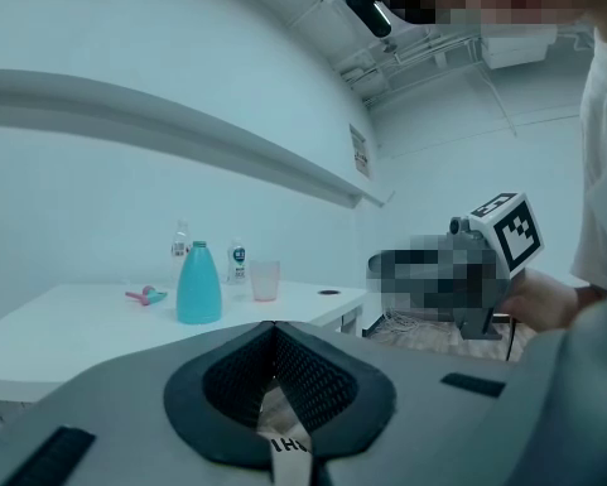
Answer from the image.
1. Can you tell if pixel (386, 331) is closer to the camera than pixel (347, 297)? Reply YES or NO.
NO
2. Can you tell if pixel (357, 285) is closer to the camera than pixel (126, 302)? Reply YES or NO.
NO
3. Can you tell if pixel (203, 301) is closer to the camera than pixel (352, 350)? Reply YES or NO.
NO
